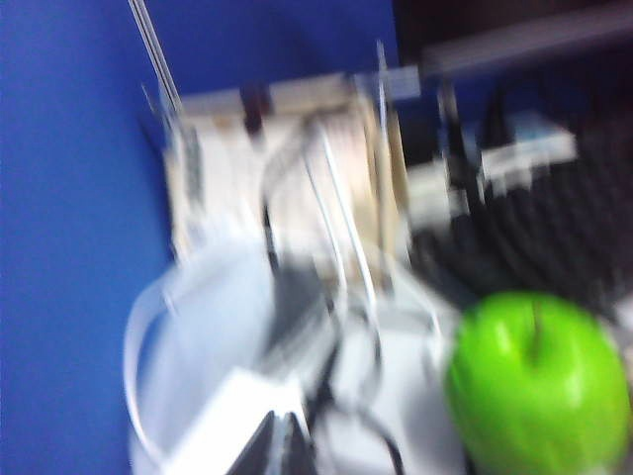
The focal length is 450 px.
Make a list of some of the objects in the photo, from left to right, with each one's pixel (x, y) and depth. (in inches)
- clear plastic container: [221, 312], 11.8 in
- black cable: [273, 257], 14.1 in
- black cable: [322, 397], 11.2 in
- black cable: [372, 424], 10.6 in
- black cable: [496, 133], 18.0 in
- green apple: [534, 384], 7.4 in
- black keyboard: [569, 235], 12.5 in

